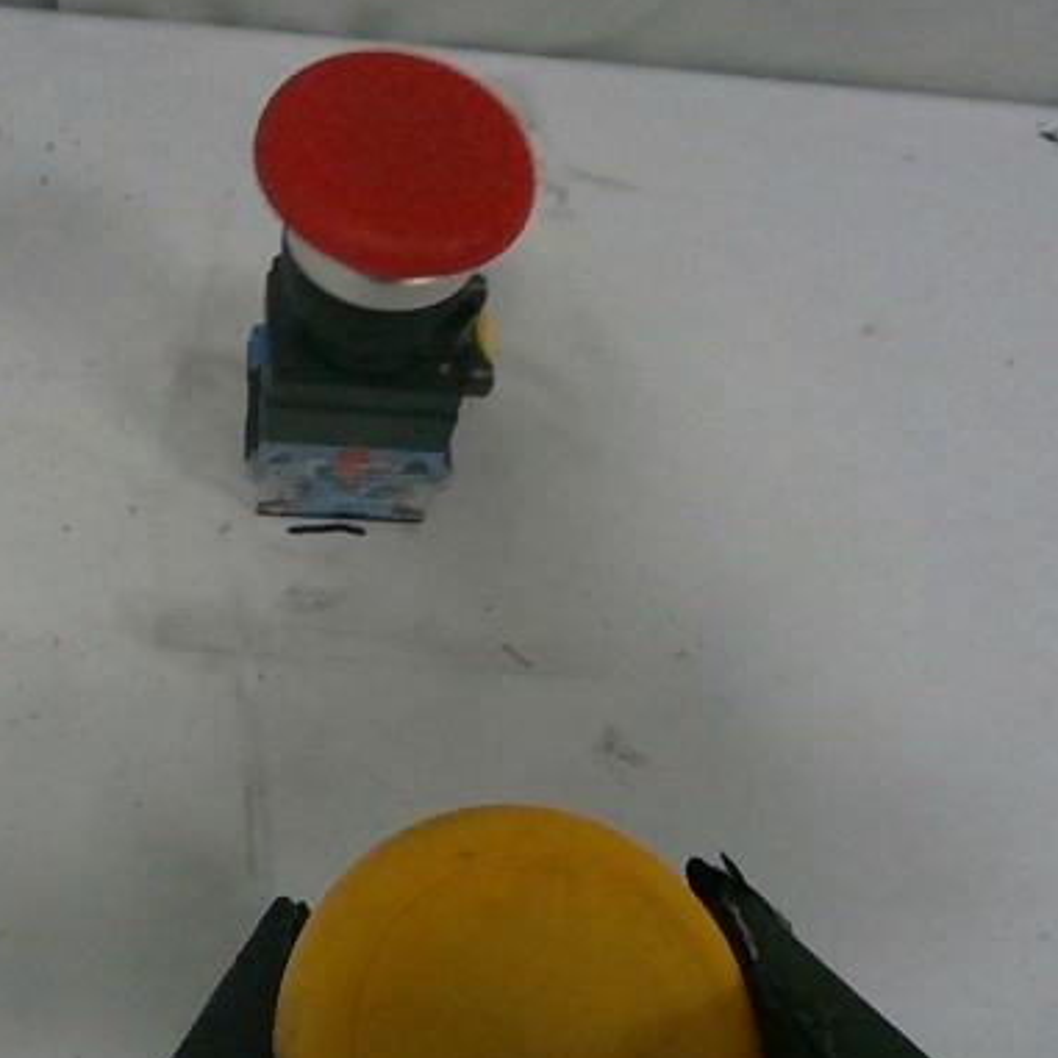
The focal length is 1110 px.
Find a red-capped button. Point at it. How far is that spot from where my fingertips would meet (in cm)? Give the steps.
Where the fingertips would meet: pixel (458, 914), depth: about 10.0 cm
Red-capped button: pixel (398, 168), depth: about 14.8 cm
Ahead = object depth - fingertip depth = 14.8 - 10.0 = 4.8 cm
Right of the fingertips: about -0.4 cm
Down from the fingertips: about -8.9 cm
Straight-line distance = sqrt(ahead^2 + right^2 + down^2) = sqrt(4.8^2 + (-0.4)^2 + (-8.9)^2) = 10.1 cm
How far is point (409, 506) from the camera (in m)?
0.208
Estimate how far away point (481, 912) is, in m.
0.083
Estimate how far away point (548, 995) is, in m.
0.080
